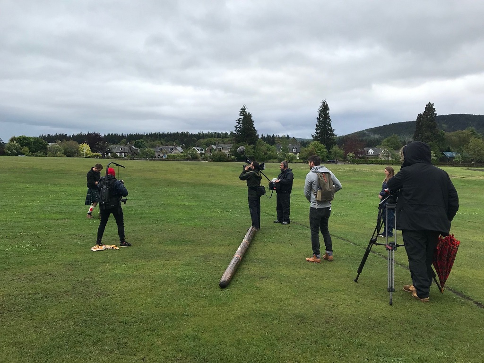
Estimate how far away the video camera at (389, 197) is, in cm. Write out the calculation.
Endpoints: (378, 195), (398, 195)
True span ~ 37.5 cm
Apparent span = 398 - 378 = 20 px
Focal length ~ 320 px
Distance from the camera = focal length * true span / apparent span = 320 * 37.5 / 20 = 600.0 cm
